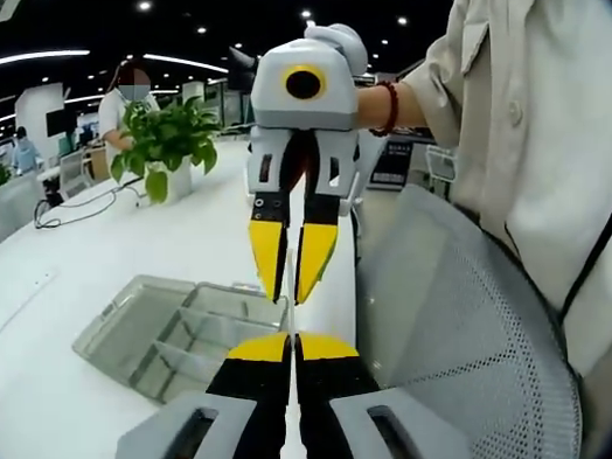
Prompt: Compute the depth of the point at column 155, row 123 in camera coordinates. Report lengths in mm.
Response: ~535 millimeters.

Prompt: In terms of depth, which comes first from the camera: the point at column 256, row 222 or the plastic box seen at column 104, row 319?
Response: The point at column 256, row 222.

Prompt: How much deeper does the point at column 402, row 361 sit in the image than the point at column 227, row 371, in mm?
Response: ~139 millimeters.

Prompt: Find the distance between the point at column 350, row 332 and the camera. Report lengths in mm.
Response: ~278 millimeters.

Prompt: Given the point at column 145, row 334 and the point at column 244, row 43, return the one closer to the camera.
Response: The point at column 145, row 334.

Prompt: Between the plastic box seen at column 104, row 319 and the point at column 244, row 43, what's the distance, in mm?
Response: ~5539 millimeters.

Prompt: I need the actual distance from the point at column 227, row 371 to the point at column 350, row 332, not the on-screen one. Report lengths in mm.
Response: ~236 millimeters.

